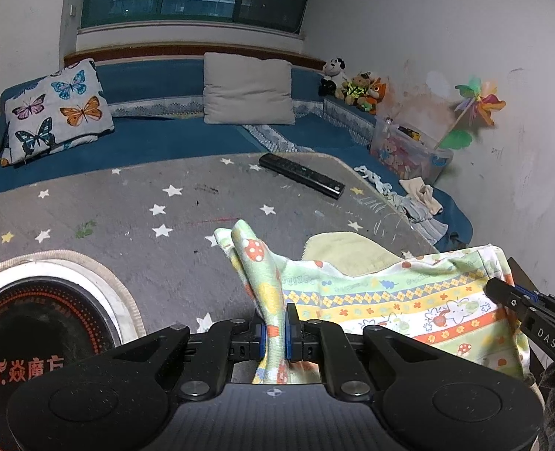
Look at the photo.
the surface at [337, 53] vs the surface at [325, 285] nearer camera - the surface at [325, 285]
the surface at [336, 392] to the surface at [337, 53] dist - 246.2 cm
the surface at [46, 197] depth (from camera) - 32.8 cm
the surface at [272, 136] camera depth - 152.4 cm
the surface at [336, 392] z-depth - 5.7 cm
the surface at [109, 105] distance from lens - 132.4 cm
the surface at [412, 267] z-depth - 20.1 cm
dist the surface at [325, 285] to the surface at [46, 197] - 44.2 cm
